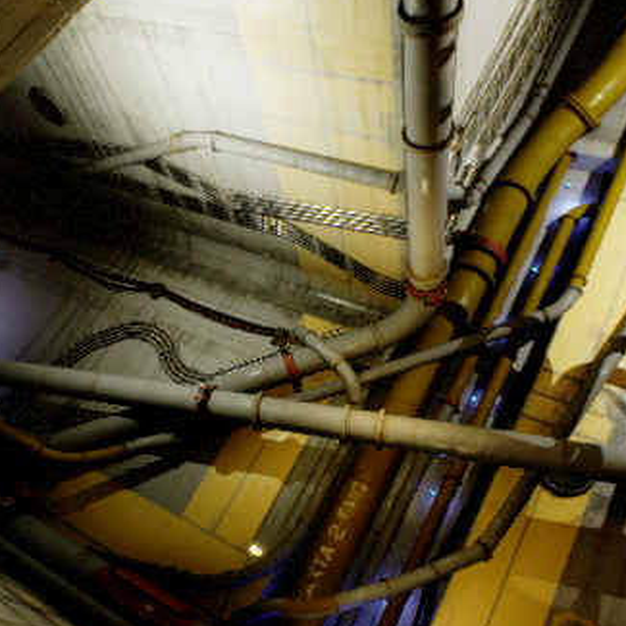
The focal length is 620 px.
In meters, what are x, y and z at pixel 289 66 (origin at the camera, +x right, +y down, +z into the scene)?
(-0.34, -3.15, 8.38)

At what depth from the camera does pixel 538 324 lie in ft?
35.5

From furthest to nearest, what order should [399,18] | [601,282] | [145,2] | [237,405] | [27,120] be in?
1. [27,120]
2. [601,282]
3. [237,405]
4. [145,2]
5. [399,18]

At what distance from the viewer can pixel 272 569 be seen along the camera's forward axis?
9120mm

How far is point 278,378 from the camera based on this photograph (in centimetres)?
1058

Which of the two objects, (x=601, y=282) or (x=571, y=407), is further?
(x=601, y=282)

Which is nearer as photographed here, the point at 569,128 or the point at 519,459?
the point at 519,459

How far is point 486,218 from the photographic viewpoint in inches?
489

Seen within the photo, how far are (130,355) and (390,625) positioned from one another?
22.8 ft

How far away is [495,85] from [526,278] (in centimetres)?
357

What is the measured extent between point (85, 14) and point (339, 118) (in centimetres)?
421

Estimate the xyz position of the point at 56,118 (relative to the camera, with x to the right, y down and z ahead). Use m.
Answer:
(-4.98, -3.70, 11.95)

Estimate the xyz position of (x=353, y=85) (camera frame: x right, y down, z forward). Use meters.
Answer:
(0.47, -2.80, 8.15)

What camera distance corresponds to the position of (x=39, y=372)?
10.7m

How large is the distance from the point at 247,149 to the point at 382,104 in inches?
95.1

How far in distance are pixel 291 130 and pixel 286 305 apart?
153 inches

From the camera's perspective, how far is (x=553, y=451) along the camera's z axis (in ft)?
28.2

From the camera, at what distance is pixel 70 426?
11347mm

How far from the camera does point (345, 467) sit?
1060 centimetres

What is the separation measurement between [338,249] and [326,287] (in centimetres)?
121

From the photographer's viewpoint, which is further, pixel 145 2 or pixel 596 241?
pixel 596 241

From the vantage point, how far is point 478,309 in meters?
12.1

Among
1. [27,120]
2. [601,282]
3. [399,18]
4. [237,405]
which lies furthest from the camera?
[27,120]
